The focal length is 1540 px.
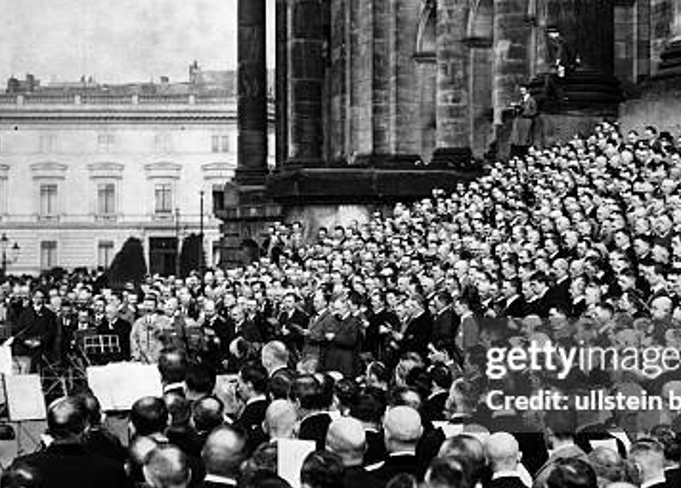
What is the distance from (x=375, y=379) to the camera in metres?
12.1

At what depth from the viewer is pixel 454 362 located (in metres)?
15.1

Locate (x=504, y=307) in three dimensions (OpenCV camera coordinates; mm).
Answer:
(1846, 713, 17313)

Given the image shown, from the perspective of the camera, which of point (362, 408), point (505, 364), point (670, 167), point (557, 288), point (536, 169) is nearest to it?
point (362, 408)

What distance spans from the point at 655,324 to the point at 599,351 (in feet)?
2.30

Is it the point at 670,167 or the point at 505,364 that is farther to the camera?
the point at 670,167

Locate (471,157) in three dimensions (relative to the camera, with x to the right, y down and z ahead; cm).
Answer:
(321, -211, 3758)

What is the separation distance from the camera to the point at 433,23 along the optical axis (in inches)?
1774

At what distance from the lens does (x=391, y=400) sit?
993 centimetres

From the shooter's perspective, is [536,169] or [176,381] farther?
[536,169]

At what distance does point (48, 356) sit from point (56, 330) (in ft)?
1.84

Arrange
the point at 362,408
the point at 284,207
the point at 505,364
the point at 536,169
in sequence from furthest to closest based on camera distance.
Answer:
the point at 284,207, the point at 536,169, the point at 505,364, the point at 362,408

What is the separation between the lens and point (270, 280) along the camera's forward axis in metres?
27.3

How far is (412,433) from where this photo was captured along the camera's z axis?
803 cm

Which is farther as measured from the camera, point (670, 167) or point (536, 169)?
point (536, 169)

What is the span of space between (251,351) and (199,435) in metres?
6.89

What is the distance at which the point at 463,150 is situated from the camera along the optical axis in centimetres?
4017

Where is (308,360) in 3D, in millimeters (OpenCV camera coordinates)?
(-255, 942, 12408)

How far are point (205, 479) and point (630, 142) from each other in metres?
16.2

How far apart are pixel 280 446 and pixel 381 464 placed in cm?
78

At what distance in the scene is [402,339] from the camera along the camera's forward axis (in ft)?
60.9

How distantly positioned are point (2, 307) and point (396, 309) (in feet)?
44.0

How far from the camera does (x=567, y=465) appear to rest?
20.9 ft
